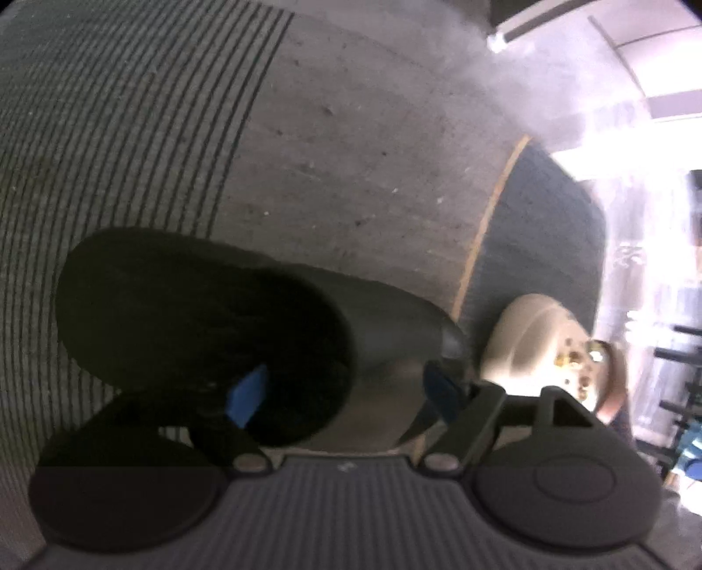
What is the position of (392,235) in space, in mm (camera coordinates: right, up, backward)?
(27, 44, -236)

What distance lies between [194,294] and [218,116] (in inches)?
4.64

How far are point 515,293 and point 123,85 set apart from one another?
0.379 metres

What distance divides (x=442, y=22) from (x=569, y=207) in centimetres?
27.0

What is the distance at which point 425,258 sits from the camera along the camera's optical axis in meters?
0.248

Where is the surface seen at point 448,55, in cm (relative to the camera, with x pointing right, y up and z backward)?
(9.5, 24.1, -25.6)

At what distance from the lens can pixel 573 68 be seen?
369 mm

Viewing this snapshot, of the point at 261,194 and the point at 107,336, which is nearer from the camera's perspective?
the point at 107,336

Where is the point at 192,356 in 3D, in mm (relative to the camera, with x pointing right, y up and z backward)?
(-90, -34, -165)

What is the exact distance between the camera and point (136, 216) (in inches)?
6.48

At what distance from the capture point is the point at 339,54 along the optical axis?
0.691 feet

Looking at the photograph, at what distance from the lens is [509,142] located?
0.290m

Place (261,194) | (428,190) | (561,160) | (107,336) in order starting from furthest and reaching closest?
1. (561,160)
2. (428,190)
3. (261,194)
4. (107,336)

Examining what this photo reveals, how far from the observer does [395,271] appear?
0.781ft

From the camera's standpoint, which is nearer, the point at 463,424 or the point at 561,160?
the point at 463,424

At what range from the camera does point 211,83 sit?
0.175 metres

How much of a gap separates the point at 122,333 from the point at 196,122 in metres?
0.139

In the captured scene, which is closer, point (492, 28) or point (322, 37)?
point (322, 37)

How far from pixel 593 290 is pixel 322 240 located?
0.395 m

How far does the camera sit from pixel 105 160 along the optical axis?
5.95 inches

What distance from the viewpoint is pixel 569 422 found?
0.233 feet

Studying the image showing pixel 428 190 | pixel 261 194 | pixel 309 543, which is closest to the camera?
pixel 309 543

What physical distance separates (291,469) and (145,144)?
207mm
